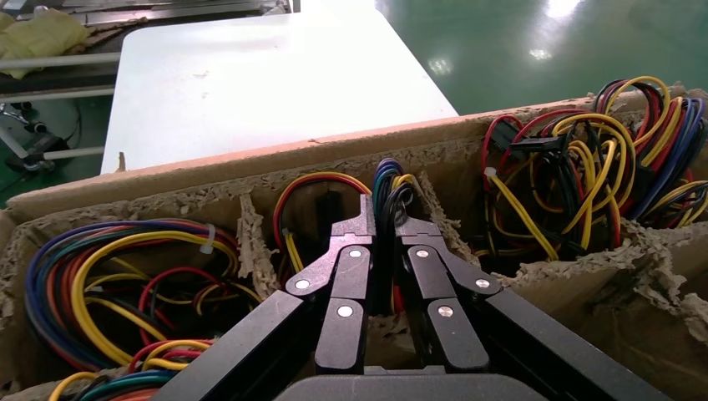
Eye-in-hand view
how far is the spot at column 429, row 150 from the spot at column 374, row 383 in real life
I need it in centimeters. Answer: I'd say 14.9 centimeters.
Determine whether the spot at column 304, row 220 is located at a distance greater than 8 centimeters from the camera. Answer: yes
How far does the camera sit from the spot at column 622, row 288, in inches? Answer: 7.0 inches or so.
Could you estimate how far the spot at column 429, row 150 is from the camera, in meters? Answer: It's about 0.196 meters away.
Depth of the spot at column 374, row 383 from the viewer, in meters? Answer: That's 0.064 meters.
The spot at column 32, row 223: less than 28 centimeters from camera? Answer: yes
